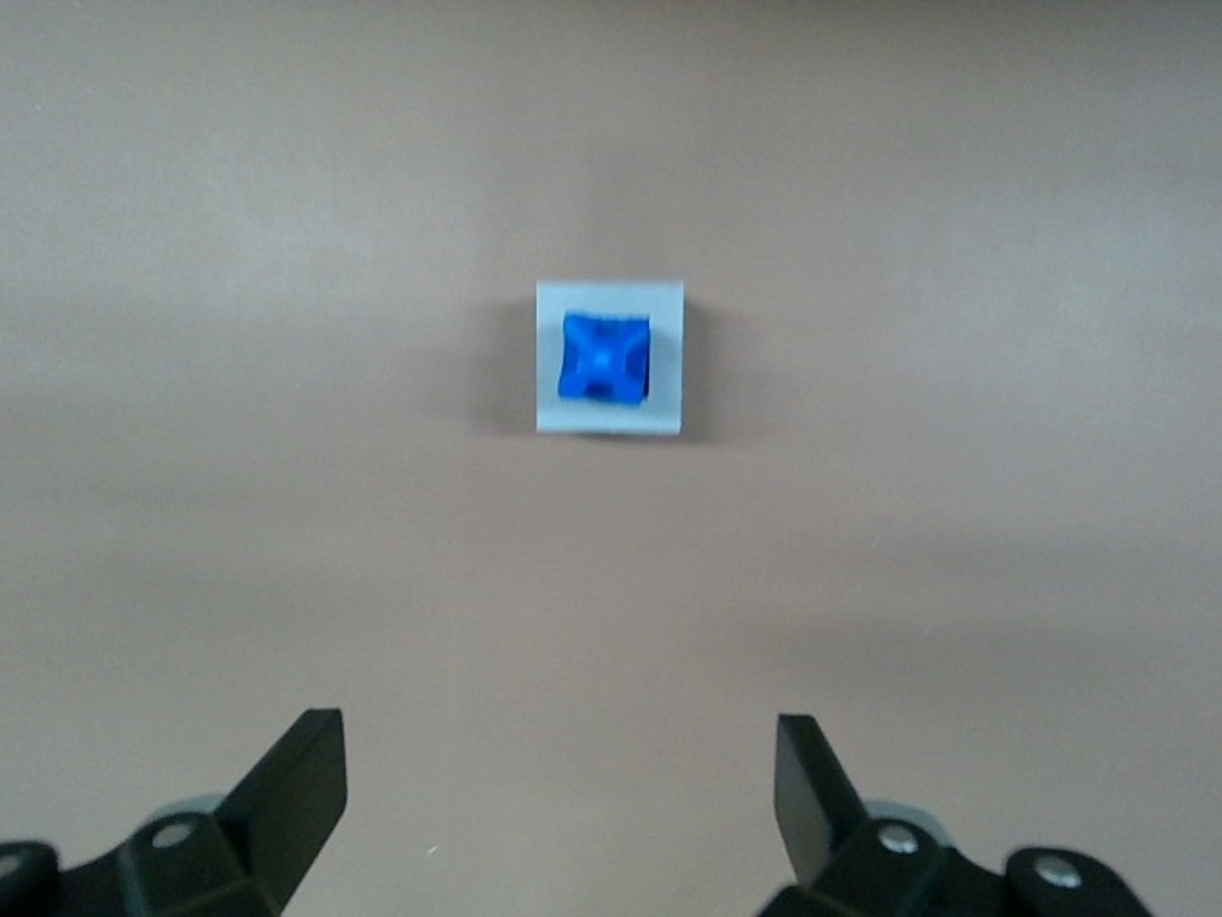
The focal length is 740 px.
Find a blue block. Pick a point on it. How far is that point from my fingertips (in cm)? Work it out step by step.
Where the fingertips would meet: at (573, 712), depth ≈ 15.5 cm
Blue block: at (604, 367), depth ≈ 44.7 cm
Forward = object depth − fingertip depth = 44.7 − 15.5 = 29.2 cm
Right of the fingertips ≈ 0.0 cm
Down from the fingertips ≈ -10.9 cm
Straight-line distance = √(forward² + right² + down²) = √(29.2² + 0.0² + (-10.9)²) = 31.2 cm
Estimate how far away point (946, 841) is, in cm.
57.1
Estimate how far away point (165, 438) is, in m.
0.55
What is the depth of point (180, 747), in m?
0.58
